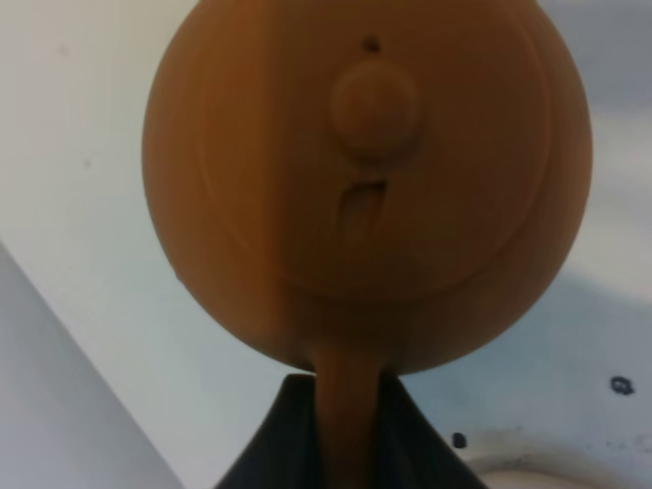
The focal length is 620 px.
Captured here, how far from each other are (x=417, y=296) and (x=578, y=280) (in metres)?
0.116

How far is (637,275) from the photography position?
0.188 m

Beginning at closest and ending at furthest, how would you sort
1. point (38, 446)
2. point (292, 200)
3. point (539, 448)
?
point (292, 200) → point (539, 448) → point (38, 446)

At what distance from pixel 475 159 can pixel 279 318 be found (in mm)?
42

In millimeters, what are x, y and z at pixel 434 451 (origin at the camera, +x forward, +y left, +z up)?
(92, -15, -30)

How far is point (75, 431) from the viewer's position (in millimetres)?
374

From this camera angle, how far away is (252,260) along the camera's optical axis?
0.335 ft

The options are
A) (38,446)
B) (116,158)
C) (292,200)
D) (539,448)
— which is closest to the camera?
(292,200)

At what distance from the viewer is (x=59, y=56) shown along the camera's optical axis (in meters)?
0.268

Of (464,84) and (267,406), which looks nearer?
(464,84)

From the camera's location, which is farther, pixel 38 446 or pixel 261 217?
pixel 38 446

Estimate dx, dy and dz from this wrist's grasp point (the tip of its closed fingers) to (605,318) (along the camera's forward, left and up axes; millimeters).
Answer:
(75, -84, 8)

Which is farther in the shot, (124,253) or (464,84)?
(124,253)

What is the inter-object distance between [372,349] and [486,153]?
0.038 meters

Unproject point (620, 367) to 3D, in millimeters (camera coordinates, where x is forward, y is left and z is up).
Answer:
(204, -94, -39)

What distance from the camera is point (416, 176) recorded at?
0.101 metres

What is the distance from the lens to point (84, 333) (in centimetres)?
35.3

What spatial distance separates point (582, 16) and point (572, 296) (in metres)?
0.086

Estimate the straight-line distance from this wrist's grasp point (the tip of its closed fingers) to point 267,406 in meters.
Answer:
0.187

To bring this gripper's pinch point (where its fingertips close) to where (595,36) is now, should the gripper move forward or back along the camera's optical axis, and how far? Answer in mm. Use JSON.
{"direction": "forward", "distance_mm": 43}

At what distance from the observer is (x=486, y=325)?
0.108 metres

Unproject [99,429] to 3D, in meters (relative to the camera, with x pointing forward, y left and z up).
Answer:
(0.377, 0.140, -0.109)

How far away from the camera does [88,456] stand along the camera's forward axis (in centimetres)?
37.8

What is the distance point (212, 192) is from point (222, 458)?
27.0 cm

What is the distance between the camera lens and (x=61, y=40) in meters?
0.263

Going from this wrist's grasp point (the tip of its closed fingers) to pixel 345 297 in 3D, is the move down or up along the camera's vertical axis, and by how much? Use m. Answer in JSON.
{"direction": "up", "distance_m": 0.022}
